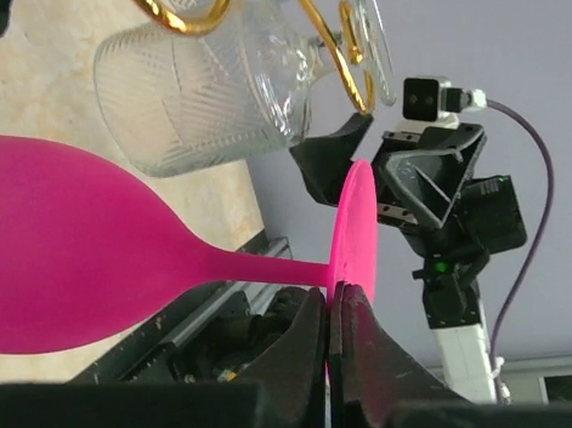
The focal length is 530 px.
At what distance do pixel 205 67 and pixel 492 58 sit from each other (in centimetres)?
68.3

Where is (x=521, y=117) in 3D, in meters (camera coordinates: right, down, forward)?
(0.351, -0.145, 0.752)

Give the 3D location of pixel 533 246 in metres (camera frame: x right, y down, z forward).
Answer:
(0.375, 0.050, 0.759)

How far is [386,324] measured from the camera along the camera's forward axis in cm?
95.6

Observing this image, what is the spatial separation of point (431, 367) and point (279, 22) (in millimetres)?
867

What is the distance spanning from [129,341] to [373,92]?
448 mm

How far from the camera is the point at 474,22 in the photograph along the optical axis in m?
0.77

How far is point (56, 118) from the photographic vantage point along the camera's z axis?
0.53m

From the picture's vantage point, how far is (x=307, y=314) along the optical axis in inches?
4.58

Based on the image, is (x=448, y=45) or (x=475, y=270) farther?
(x=448, y=45)

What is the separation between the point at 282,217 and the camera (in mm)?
967

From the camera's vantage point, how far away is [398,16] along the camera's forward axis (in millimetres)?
808

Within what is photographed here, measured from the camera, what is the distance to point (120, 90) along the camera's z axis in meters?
0.22

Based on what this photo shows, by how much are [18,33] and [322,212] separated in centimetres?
55.8

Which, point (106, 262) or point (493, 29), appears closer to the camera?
point (106, 262)

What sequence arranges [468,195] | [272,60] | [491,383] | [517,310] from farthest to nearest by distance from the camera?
1. [517,310]
2. [491,383]
3. [468,195]
4. [272,60]

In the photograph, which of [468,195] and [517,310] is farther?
[517,310]

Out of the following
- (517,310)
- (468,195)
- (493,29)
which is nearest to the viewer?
(468,195)

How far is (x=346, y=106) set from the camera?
2.861 feet

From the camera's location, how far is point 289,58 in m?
0.21

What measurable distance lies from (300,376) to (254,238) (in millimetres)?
796

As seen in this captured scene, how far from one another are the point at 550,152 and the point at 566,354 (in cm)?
35.3

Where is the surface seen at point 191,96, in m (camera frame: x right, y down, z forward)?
(-0.037, -0.046, 0.213)
